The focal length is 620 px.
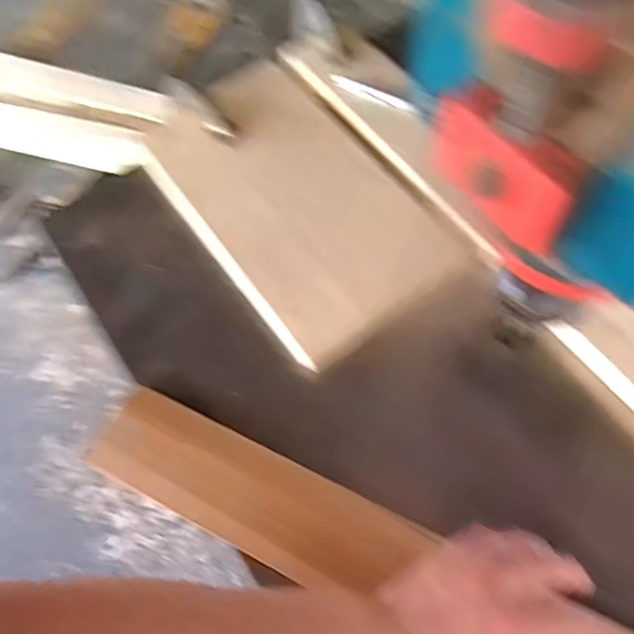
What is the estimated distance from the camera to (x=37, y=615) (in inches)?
12.70

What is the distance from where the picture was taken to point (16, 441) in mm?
1577

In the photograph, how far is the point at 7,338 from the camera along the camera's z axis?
1.736 meters

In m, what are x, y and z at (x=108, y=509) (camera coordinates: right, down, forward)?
(-0.481, 0.445, 1.434)

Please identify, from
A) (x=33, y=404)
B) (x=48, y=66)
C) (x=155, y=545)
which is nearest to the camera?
(x=155, y=545)

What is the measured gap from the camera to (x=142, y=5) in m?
1.847

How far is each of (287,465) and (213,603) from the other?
0.457ft

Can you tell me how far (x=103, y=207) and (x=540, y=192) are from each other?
0.525 metres

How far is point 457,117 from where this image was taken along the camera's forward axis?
0.273 metres

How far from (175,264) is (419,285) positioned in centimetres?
23.8

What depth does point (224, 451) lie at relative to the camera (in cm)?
47.3

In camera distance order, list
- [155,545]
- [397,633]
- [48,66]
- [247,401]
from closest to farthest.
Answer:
[397,633]
[247,401]
[155,545]
[48,66]

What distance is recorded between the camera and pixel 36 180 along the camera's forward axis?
1646 millimetres

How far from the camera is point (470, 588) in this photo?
390 mm

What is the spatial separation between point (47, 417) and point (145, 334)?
1.150 metres

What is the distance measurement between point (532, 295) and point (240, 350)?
27.1cm

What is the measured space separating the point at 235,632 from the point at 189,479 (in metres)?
0.131

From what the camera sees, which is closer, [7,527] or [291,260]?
[291,260]

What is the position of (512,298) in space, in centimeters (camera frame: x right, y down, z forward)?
(14.4, -1.4, 45.6)

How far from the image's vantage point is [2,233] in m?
1.677

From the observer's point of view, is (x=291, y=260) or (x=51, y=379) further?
(x=51, y=379)

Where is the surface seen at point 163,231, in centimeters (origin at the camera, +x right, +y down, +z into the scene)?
(-15.2, -8.5, 61.4)

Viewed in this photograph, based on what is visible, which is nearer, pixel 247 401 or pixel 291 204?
pixel 247 401
